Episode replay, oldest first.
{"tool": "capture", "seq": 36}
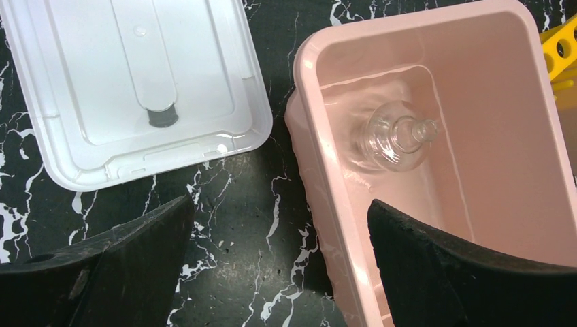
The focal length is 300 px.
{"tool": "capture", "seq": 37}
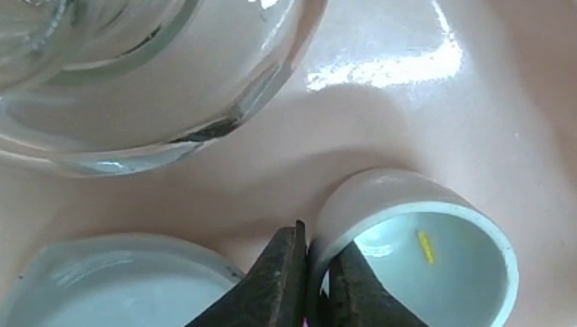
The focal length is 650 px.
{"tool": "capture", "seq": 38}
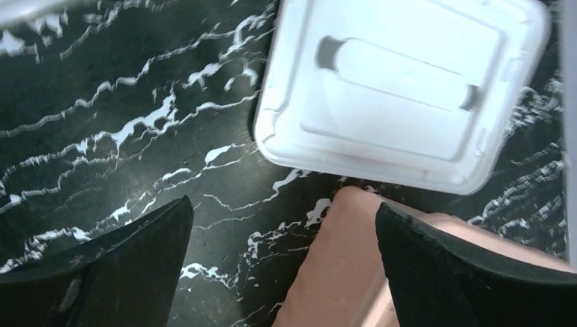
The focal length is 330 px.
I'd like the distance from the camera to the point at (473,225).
42.9 centimeters

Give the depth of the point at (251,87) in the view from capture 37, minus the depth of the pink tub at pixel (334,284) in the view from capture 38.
-15.3 centimeters

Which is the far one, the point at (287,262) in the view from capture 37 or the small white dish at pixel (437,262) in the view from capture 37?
the small white dish at pixel (437,262) in the view from capture 37

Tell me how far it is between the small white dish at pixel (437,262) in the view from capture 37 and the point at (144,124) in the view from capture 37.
8.1 centimeters

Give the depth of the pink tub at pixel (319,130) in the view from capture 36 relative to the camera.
19.3 centimeters

